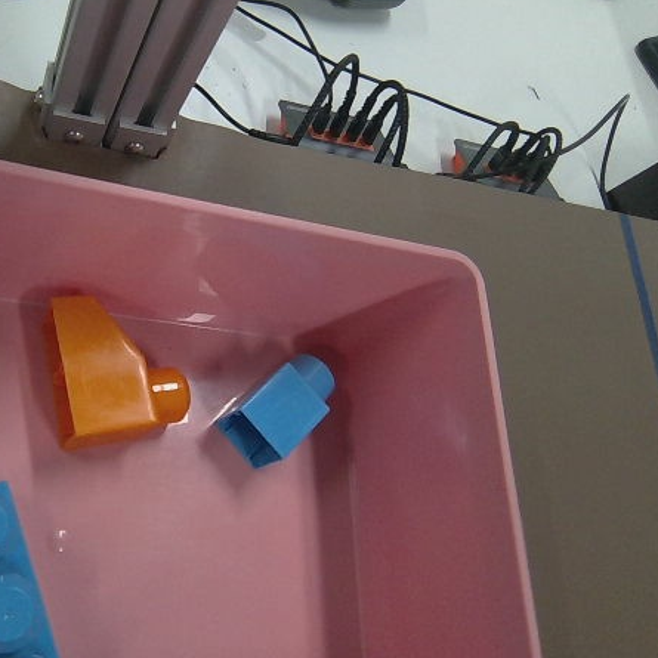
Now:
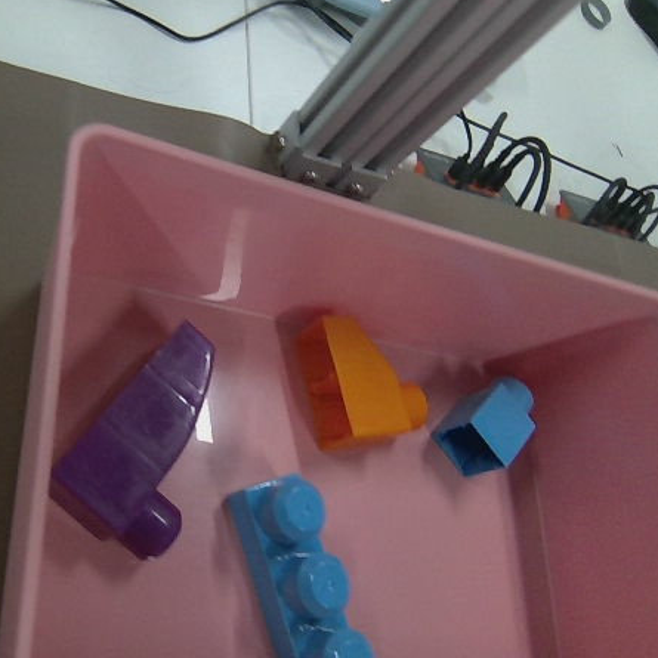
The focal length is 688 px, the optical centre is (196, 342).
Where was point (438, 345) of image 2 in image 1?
[233, 320]
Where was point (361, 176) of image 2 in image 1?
[136, 133]
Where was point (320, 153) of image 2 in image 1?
[74, 109]
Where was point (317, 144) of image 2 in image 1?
[65, 98]
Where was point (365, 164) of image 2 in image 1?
[136, 120]
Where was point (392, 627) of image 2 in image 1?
[140, 650]
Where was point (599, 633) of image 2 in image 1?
[391, 648]
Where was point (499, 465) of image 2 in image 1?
[281, 455]
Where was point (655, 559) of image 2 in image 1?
[439, 563]
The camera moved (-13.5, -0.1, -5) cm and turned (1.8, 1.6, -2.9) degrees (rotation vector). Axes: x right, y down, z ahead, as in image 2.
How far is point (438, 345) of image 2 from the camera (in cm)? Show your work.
Same point in image 1: (233, 320)
Lens distortion: small
Corrected for the turn = (233, 320) rotated by (-1.8, -1.6, 2.9) degrees = (214, 343)
Shift in x = 214 - 438 = -224 px
Pixels from centre = 214 - 196 = 18 px
Depth = (focal length · move right - pixels from centre · move ahead) / shift = (688 · (-13.5) - 18 · (-5)) / (-224) = (-9288 - (-90)) / (-224) = -9198 / (-224) = 41.1 cm
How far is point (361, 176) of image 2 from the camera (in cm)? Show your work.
Same point in image 1: (136, 133)
Lens distortion: small
Corrected for the turn = (136, 133) rotated by (-1.8, -1.6, 2.9) degrees = (127, 153)
Shift in x = 127 - 361 = -234 px
Pixels from centre = 127 - 196 = -69 px
Depth = (focal length · move right - pixels from centre · move ahead) / shift = (688 · (-13.5) - (-69) · (-5)) / (-234) = (-9288 - 345) / (-234) = -9633 / (-234) = 41.2 cm
